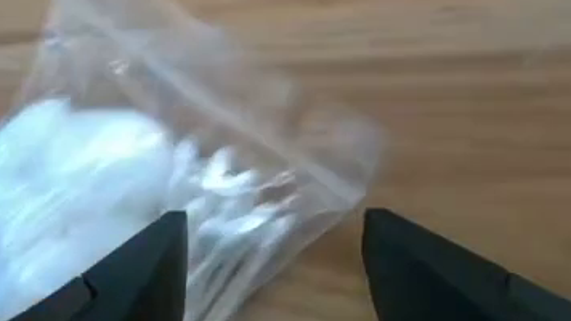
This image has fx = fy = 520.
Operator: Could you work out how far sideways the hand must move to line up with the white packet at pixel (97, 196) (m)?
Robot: Left: 0.048 metres
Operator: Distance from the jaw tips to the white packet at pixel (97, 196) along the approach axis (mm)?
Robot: 29 millimetres
